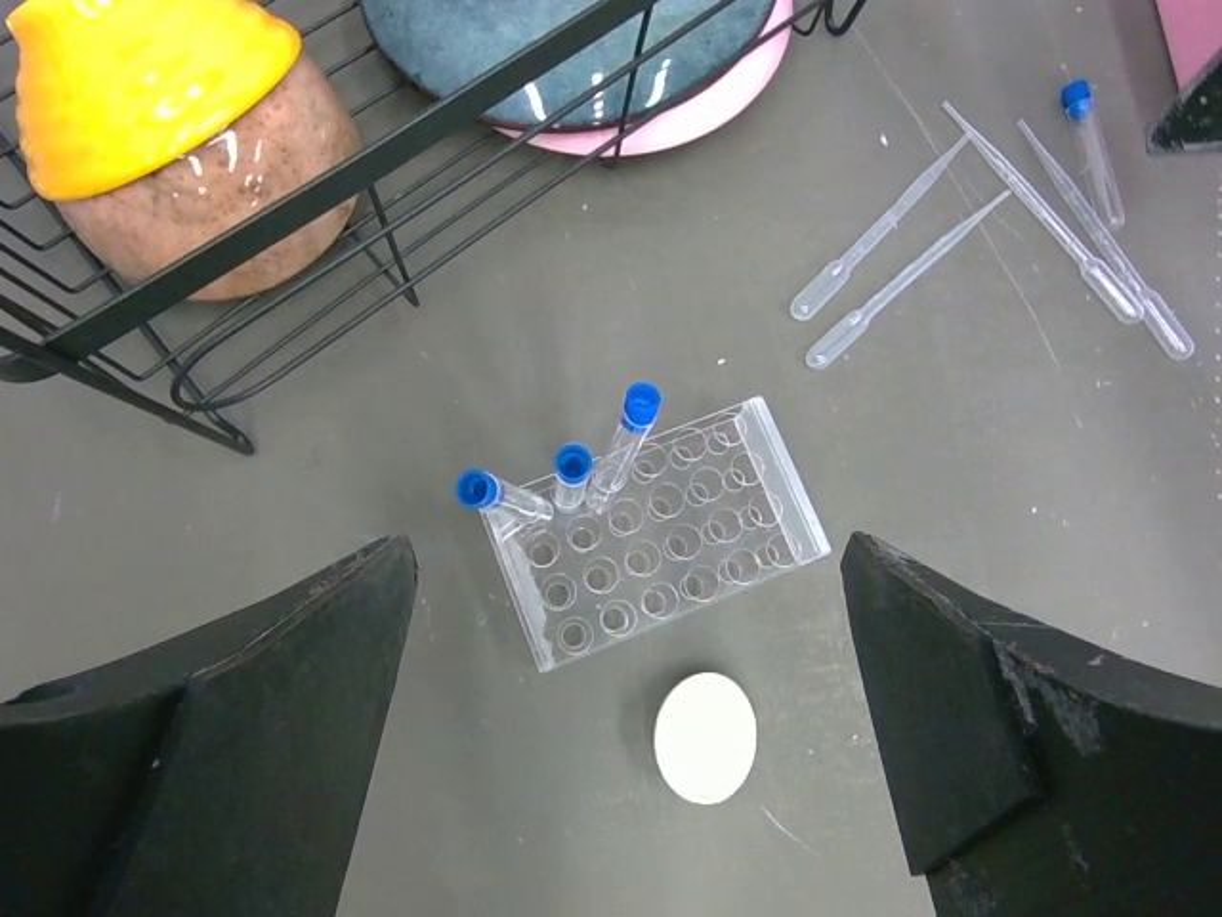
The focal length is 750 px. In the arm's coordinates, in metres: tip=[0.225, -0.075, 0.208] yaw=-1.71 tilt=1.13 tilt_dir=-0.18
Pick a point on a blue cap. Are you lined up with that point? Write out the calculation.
Blue cap: at (642, 402)
Where the gripper would land if it went straight down: (597, 614)
Offset right in the picture: about 0.013 m
Offset up in the picture: about 0.072 m
Picture right, in the arm's axes = (cos(yaw), sin(yaw)) = (cos(-1.71), sin(-1.71)) = (-0.139, -0.990)
Picture up, in the arm's axes = (-sin(yaw), cos(yaw)) = (0.990, -0.139)
Move = offset right * picture right + offset up * picture up = 0.013 * (-0.139, -0.990) + 0.072 * (0.990, -0.139) = (0.069, -0.023) m
New position = tip + move = (0.225, -0.075) + (0.069, -0.023) = (0.294, -0.098) m
Length of the move = sqrt(0.069^2 + (-0.023)^2) = 0.073 m
Lined up (within 0.02 m)? 0.073 >= 0.02, so no
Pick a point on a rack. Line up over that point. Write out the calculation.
Rack: at (96, 329)
Where the gripper would land if it went straight down: (597, 614)
Offset right in the picture: about -0.140 m
Offset up in the picture: about 0.065 m
Picture right, in the arm's axes = (cos(yaw), sin(yaw)) = (cos(-1.71), sin(-1.71)) = (-0.139, -0.990)
Picture up, in the arm's axes = (-sin(yaw), cos(yaw)) = (0.990, -0.139)
Move = offset right * picture right + offset up * picture up = -0.140 * (-0.139, -0.990) + 0.065 * (0.990, -0.139) = (0.084, 0.130) m
New position = tip + move = (0.225, -0.075) + (0.084, 0.130) = (0.309, 0.055) m
Length of the move = sqrt(0.084^2 + 0.130^2) = 0.155 m
Lined up before the move (within 0.02 m)? 0.155 >= 0.02, so no
